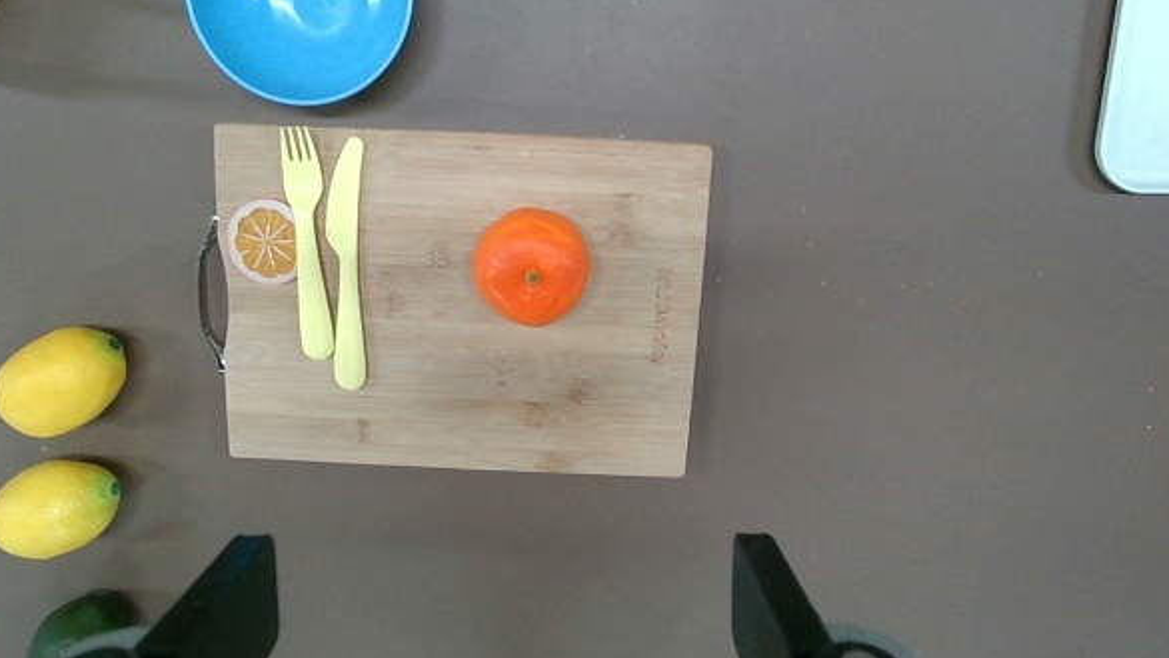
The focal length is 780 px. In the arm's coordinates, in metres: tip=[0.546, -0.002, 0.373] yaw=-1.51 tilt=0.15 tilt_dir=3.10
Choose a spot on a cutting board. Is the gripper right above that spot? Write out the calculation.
Cutting board: at (472, 391)
Where the gripper would land: (546, 239)
Error right in the image ~ -0.057 m
Error up in the image ~ -0.120 m
Image right, in the arm's axes = (cos(yaw), sin(yaw)) = (cos(-1.51), sin(-1.51)) = (0.061, -0.998)
Image up, in the arm's axes = (-sin(yaw), cos(yaw)) = (0.998, 0.061)
Move = error right * image right + error up * image up = -0.057 * (0.061, -0.998) + (-0.120) * (0.998, 0.061) = (-0.123, 0.050) m
Target = tip + move = (0.546, -0.002) + (-0.123, 0.050) = (0.423, 0.048) m
Distance to move = sqrt((-0.123)**2 + 0.050**2) = 0.133 m
Lined up (within 0.02 m)? 0.133 >= 0.02, so no
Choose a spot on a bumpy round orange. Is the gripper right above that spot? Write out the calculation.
Bumpy round orange: at (534, 255)
Where the gripper would land: (546, 239)
Error right in the image ~ -0.008 m
Error up in the image ~ -0.009 m
Image right, in the arm's axes = (cos(yaw), sin(yaw)) = (cos(-1.51), sin(-1.51)) = (0.061, -0.998)
Image up, in the arm's axes = (-sin(yaw), cos(yaw)) = (0.998, 0.061)
Move = error right * image right + error up * image up = -0.008 * (0.061, -0.998) + (-0.009) * (0.998, 0.061) = (-0.009, 0.007) m
Target = tip + move = (0.546, -0.002) + (-0.009, 0.007) = (0.537, 0.005) m
Distance to move = sqrt((-0.009)**2 + 0.007**2) = 0.011 m
Lined up (within 0.02 m)? 0.011 < 0.02, so yes
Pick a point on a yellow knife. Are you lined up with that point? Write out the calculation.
Yellow knife: at (346, 179)
Where the gripper would land: (546, 239)
Error right in the image ~ -0.134 m
Error up in the image ~ 0.032 m
Image right, in the arm's axes = (cos(yaw), sin(yaw)) = (cos(-1.51), sin(-1.51)) = (0.061, -0.998)
Image up, in the arm's axes = (-sin(yaw), cos(yaw)) = (0.998, 0.061)
Move = error right * image right + error up * image up = -0.134 * (0.061, -0.998) + 0.032 * (0.998, 0.061) = (0.024, 0.136) m
Target = tip + move = (0.546, -0.002) + (0.024, 0.136) = (0.570, 0.134) m
Distance to move = sqrt(0.024**2 + 0.136**2) = 0.138 m
Lined up (within 0.02 m)? 0.138 >= 0.02, so no
